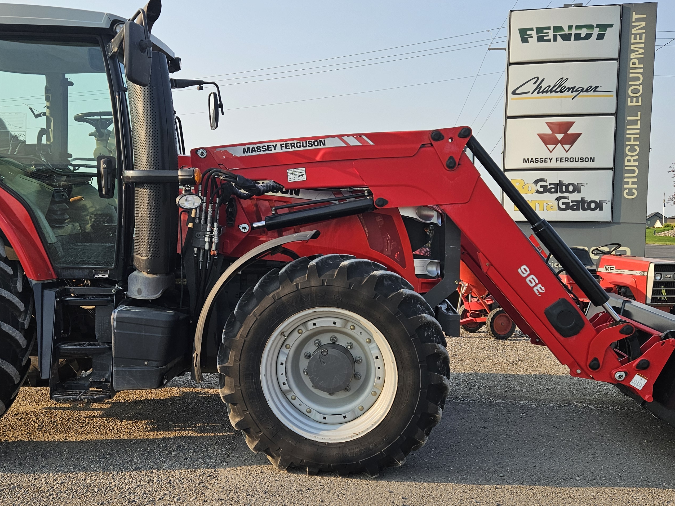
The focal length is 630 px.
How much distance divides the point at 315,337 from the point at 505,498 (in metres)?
1.31

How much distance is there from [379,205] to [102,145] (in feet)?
5.88

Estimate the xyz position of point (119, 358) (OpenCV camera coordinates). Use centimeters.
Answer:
(-128, 62, 358)

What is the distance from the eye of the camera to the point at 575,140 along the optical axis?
519 inches

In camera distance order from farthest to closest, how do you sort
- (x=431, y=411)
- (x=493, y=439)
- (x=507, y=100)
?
(x=507, y=100), (x=493, y=439), (x=431, y=411)

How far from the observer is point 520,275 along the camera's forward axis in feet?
13.0

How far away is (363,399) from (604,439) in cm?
179

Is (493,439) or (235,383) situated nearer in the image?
(235,383)

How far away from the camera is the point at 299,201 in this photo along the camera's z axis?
4006 millimetres

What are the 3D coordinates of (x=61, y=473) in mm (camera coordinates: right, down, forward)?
(-1522, 1213, 3338)

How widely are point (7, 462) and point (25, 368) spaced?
1.76ft

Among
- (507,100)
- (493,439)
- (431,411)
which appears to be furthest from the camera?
(507,100)

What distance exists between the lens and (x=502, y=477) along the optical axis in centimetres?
356

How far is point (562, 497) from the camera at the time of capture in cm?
331

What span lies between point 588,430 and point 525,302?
1207mm

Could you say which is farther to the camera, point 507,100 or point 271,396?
point 507,100

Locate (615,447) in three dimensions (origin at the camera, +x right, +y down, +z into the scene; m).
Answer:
(1.76, 1.24, 4.11)

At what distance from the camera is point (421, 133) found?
3951mm

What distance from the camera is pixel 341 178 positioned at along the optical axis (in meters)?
3.94

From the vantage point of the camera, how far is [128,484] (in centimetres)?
322

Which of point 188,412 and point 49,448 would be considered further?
point 188,412

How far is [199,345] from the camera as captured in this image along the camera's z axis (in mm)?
3690

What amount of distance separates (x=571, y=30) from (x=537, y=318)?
35.9 feet
